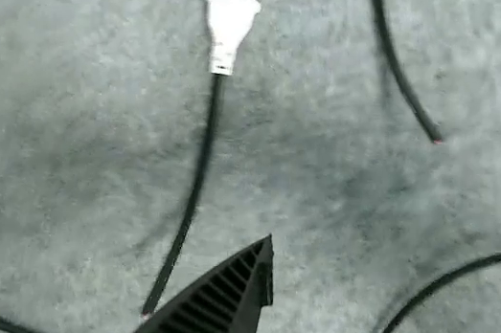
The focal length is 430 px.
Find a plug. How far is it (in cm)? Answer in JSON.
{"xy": [231, 10], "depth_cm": 21.7}
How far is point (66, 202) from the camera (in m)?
0.24
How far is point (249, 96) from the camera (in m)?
0.22
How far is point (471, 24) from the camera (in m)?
0.21
